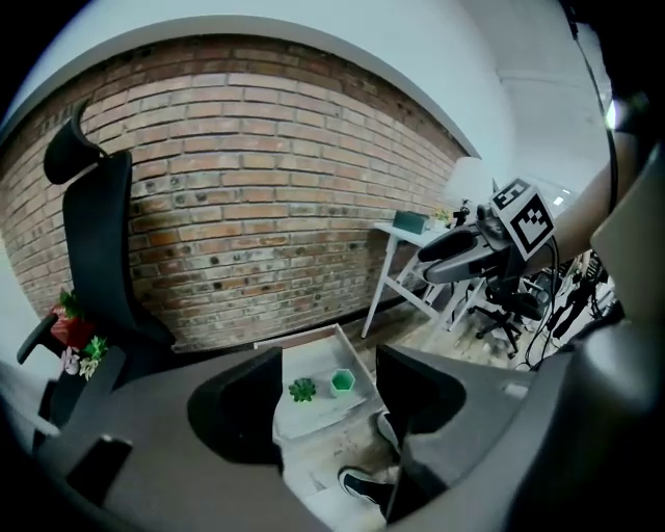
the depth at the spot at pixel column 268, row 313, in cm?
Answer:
77.5 centimetres
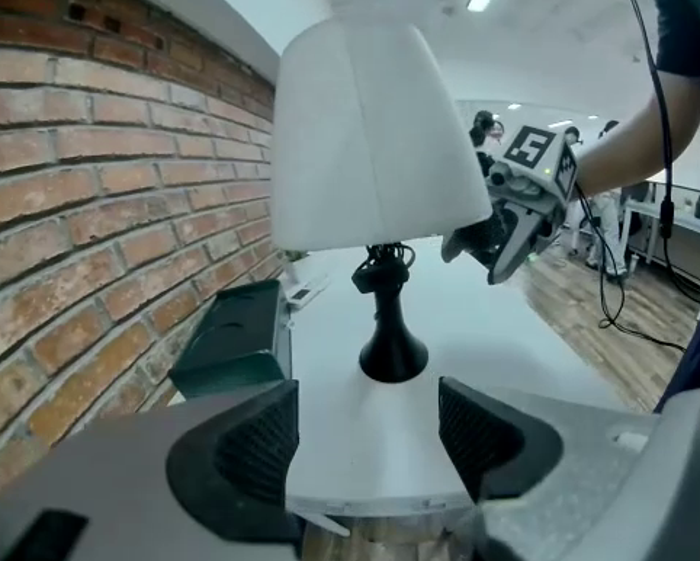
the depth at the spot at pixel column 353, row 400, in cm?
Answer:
25.5 centimetres
